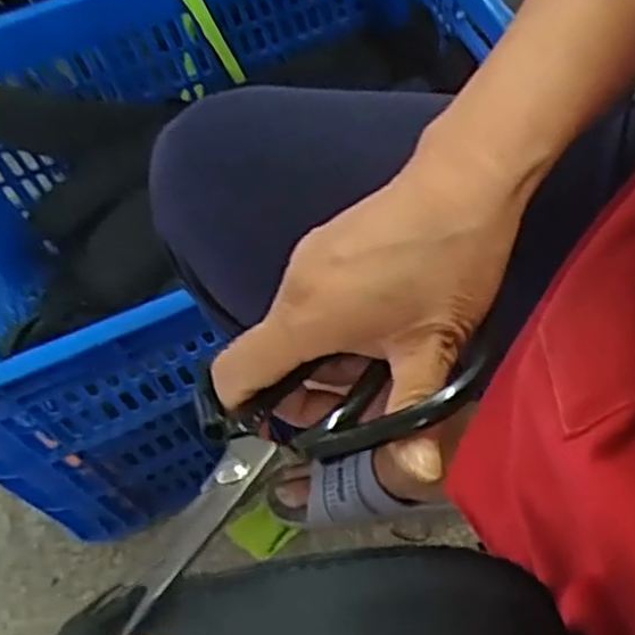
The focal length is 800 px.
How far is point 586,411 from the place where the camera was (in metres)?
0.328

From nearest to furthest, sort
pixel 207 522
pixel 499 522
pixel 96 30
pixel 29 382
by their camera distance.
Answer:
pixel 207 522, pixel 499 522, pixel 29 382, pixel 96 30

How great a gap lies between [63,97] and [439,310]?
2.305 feet

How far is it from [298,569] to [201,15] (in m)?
0.748

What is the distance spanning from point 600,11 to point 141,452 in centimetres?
57.1

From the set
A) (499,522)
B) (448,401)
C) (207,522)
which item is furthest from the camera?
(499,522)

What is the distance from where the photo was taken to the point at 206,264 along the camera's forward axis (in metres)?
0.485

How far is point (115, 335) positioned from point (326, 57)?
1.477 feet

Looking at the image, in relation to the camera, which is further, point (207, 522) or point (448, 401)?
point (448, 401)

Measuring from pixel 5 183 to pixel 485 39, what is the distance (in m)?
0.533

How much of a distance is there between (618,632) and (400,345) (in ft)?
0.517

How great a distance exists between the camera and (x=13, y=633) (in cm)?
80.1

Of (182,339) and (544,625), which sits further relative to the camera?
(182,339)

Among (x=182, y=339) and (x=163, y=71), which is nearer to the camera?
(x=182, y=339)

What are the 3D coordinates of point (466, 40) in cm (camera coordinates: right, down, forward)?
(15.7, -28.6, 84.4)

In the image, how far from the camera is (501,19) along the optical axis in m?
0.763

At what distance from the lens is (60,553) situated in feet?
2.791

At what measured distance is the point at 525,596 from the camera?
30.1 cm

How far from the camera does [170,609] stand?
238mm

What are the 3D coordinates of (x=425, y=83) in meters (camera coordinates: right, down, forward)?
(0.120, -0.252, 0.888)

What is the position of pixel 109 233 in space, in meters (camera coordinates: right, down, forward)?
(-0.180, -0.072, 0.768)

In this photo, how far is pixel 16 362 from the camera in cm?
61.3

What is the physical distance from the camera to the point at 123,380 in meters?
0.689
